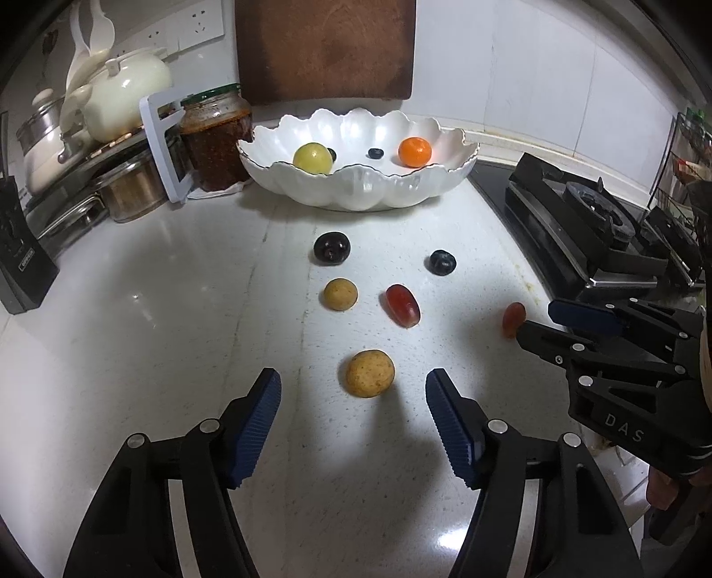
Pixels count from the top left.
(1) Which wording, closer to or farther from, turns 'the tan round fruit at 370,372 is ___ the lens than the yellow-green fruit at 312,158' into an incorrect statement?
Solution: farther from
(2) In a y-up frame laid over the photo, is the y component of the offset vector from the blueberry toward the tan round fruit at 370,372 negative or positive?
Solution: negative
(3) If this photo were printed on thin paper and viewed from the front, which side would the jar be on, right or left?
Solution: left
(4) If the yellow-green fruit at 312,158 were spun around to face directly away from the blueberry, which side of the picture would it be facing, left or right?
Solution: left
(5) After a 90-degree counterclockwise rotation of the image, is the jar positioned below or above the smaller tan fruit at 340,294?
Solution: below
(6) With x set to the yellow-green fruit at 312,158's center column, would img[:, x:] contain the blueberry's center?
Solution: yes
